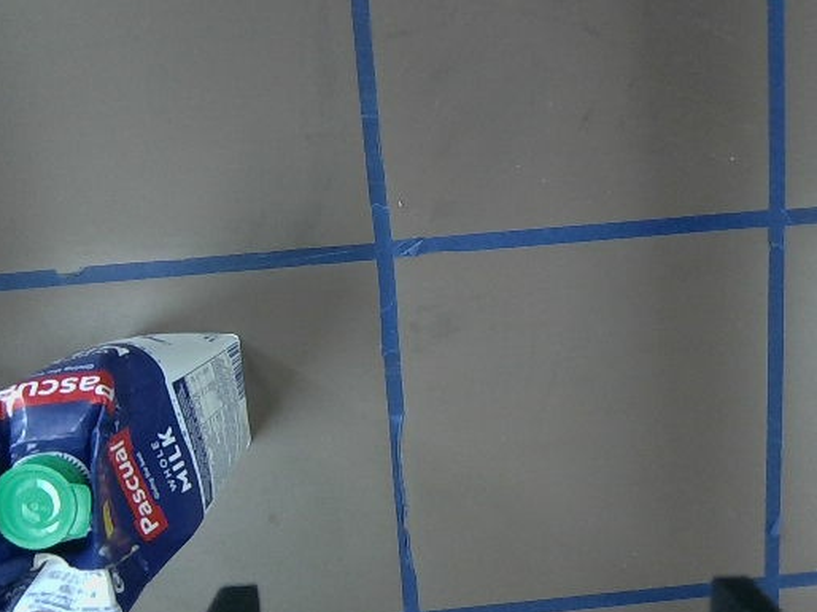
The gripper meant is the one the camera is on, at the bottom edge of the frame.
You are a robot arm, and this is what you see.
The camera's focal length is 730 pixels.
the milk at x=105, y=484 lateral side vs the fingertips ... Left
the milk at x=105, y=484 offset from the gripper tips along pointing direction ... 0.11 m
